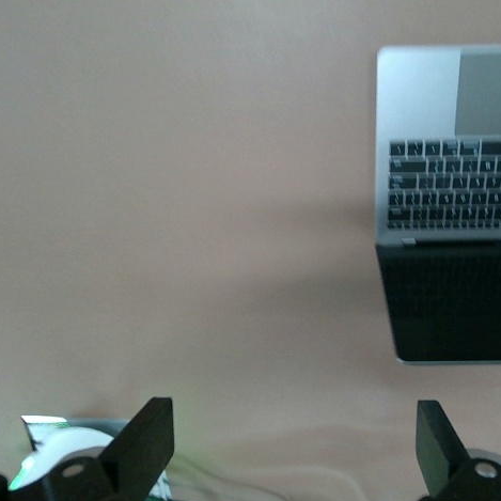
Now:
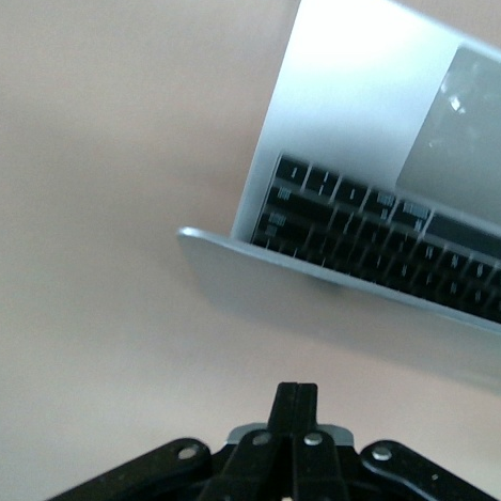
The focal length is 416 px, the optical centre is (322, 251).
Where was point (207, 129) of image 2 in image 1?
[348, 144]
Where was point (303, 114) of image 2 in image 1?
[395, 117]
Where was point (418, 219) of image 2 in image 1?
[474, 149]
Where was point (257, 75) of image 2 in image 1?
[366, 107]
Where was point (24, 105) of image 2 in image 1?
[257, 167]
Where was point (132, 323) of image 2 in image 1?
[332, 273]
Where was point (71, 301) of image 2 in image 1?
[295, 271]
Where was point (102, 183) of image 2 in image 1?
[301, 194]
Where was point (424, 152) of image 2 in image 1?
[463, 111]
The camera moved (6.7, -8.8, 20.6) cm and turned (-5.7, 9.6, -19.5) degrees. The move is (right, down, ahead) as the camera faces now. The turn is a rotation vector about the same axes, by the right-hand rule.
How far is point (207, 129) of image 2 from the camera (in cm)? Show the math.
In image 1: (348, 144)
Lens distortion: small
Without the rotation = (348, 144) rotated by (5.7, -9.6, 19.5) degrees = (322, 103)
Shift in x = 322 - 207 = 115 px
Pixels from centre = 322 - 322 = 0 px
Depth = (focal length * move right - pixels from centre * move ahead) / shift = (416 * 6.7 - 0 * 20.6) / 115 = (2787.2 - 0) / 115 = 2787.2 / 115 = 24.2 cm
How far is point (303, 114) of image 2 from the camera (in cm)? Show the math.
In image 1: (395, 117)
Lens distortion: small
Without the rotation = (395, 117) rotated by (5.7, -9.6, 19.5) degrees = (375, 95)
Shift in x = 375 - 303 = 72 px
Pixels from centre = 375 - 322 = 53 px
Depth = (focal length * move right - pixels from centre * move ahead) / shift = (416 * 6.7 - 53 * 20.6) / 72 = (2787.2 - 1091.8) / 72 = 1695.4 / 72 = 23.5 cm
